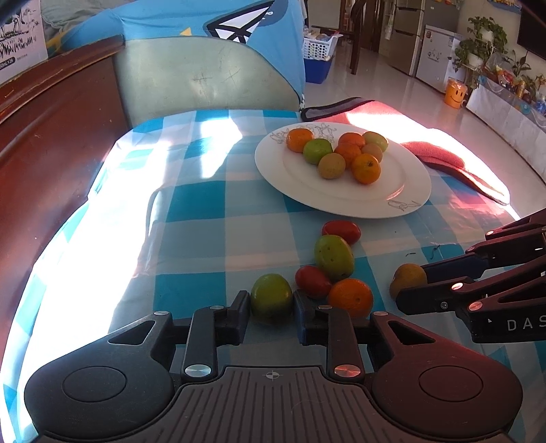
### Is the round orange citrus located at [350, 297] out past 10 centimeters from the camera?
Yep

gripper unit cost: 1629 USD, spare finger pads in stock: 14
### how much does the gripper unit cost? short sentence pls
The gripper unit costs 1629 USD.

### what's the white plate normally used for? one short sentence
It's normally used for holding or serving food.

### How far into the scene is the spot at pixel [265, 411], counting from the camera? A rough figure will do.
Around 5 centimeters

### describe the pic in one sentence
A black gripper is holding a small green fruit over a table with a blue and white checked cloth, with more small fruits lying nearby and on a white plate, and another black gripper at the right.

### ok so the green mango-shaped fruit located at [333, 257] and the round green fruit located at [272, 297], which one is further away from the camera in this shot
The green mango-shaped fruit

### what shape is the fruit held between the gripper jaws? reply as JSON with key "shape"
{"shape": "round"}

